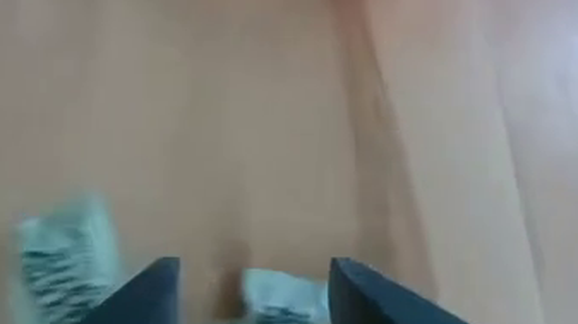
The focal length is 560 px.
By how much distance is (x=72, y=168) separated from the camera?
0.147 m

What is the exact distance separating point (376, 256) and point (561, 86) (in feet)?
0.324

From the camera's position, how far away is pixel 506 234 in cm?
17.9

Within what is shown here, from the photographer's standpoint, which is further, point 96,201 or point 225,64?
point 225,64

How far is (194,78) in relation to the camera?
0.169 metres

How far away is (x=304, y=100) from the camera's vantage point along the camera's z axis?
177 millimetres

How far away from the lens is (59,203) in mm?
143

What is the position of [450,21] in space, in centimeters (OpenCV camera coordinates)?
(5.5, -4.9, 20.7)

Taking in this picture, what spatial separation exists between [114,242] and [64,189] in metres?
0.020

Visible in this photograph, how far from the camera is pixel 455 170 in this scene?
18.3 centimetres

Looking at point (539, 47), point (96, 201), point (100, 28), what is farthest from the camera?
point (539, 47)

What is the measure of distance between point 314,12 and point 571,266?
11.3cm

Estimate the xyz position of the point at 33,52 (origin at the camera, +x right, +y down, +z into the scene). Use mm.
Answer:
(-75, -32, 157)

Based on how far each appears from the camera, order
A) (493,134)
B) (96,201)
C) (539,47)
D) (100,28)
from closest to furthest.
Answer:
(96,201) → (100,28) → (493,134) → (539,47)

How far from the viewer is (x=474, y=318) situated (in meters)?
0.165

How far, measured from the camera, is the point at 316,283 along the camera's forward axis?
15.3 cm

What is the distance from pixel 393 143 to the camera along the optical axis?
0.180 m

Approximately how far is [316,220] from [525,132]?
82mm

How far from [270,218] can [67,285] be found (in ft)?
0.190

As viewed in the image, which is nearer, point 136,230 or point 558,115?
point 136,230

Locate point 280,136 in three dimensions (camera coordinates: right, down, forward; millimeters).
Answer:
(-3, -8, 170)

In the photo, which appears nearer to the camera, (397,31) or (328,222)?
(328,222)

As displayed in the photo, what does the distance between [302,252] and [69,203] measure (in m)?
0.065
